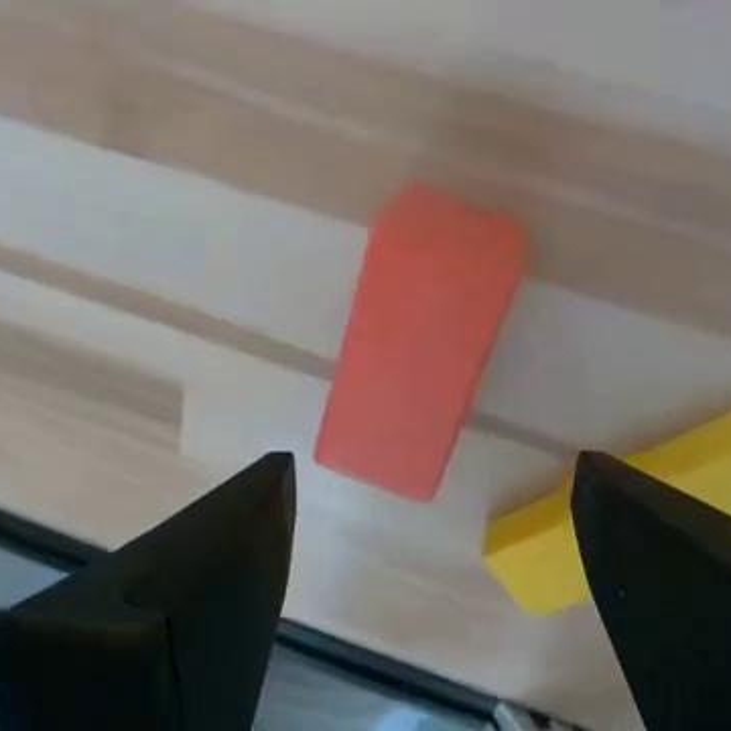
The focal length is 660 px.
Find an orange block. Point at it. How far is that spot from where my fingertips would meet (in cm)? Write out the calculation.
Where the fingertips would meet: pixel (438, 484), depth ≈ 10.9 cm
Orange block: pixel (419, 344), depth ≈ 13.4 cm
Forward = object depth - fingertip depth = 13.4 - 10.9 = 2.5 cm
Right of the fingertips ≈ -0.1 cm
Down from the fingertips ≈ -2.4 cm
Distance = sqrt(forward^2 + right^2 + down^2) = sqrt(2.5^2 + (-0.1)^2 + (-2.4)^2) = 3.5 cm
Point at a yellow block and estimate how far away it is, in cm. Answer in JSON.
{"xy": [717, 470], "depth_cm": 15.5}
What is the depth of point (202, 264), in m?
0.167
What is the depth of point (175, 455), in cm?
20.2
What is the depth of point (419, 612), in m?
0.218
